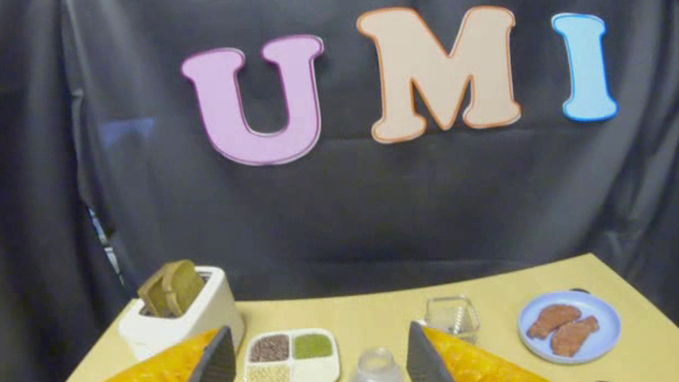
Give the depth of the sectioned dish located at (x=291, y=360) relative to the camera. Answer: 49 cm
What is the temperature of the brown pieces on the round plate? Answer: I can't tell their temperature from a photo.
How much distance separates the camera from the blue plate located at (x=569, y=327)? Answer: 47 cm
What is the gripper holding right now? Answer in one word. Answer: Nothing
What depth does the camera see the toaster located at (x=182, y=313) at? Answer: 47 cm
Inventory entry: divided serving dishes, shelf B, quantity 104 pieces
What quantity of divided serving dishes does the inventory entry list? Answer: 104 pieces
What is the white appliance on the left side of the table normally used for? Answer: Toasting bread
